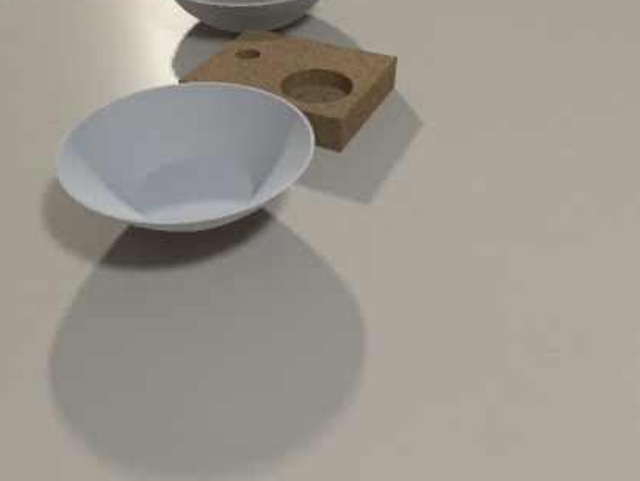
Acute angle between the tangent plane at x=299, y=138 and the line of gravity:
40°
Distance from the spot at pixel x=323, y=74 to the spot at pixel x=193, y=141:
7.7 centimetres
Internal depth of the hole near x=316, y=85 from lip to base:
0.8 centimetres
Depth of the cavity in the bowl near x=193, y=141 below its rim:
2.2 centimetres
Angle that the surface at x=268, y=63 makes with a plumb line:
89°
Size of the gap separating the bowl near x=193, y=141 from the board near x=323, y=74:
1.6 centimetres
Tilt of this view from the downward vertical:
49°
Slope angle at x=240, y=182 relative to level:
0°
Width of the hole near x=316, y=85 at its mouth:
3.3 centimetres
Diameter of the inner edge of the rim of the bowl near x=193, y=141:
9.1 centimetres
